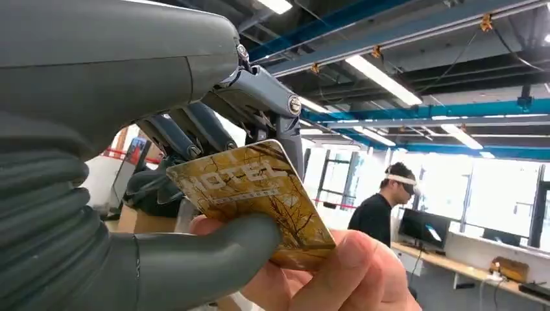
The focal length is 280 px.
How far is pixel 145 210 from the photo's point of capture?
924mm

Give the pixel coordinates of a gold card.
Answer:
(260, 194)
